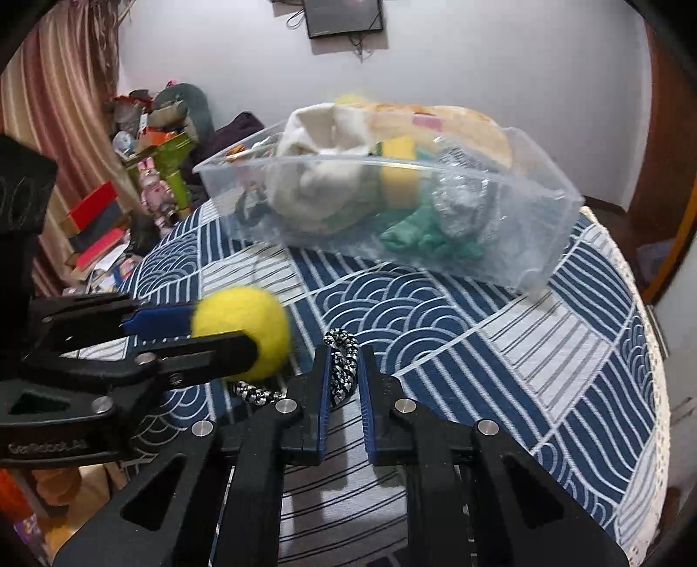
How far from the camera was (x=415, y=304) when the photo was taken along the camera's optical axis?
15.5cm

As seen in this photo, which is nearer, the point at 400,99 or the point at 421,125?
the point at 421,125

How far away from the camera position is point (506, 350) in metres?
0.124

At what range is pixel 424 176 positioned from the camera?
0.399 ft

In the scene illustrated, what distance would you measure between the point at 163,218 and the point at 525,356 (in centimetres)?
109.3

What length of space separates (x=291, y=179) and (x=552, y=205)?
0.148 m

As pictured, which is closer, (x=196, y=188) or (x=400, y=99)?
(x=196, y=188)

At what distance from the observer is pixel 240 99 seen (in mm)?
1300

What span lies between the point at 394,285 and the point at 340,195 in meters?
0.064

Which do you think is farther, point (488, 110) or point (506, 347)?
point (488, 110)

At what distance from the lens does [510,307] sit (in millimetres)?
142

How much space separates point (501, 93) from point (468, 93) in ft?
0.687

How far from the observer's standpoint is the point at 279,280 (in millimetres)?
182

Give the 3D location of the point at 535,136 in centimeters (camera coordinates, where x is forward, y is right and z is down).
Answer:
(111.6, 118.4, -93.6)

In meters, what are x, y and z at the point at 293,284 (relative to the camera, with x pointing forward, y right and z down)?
(0.178, -0.031, -0.004)

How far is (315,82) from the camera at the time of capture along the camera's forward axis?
119.6 centimetres

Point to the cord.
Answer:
(344,364)

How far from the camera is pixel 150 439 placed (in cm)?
10.6
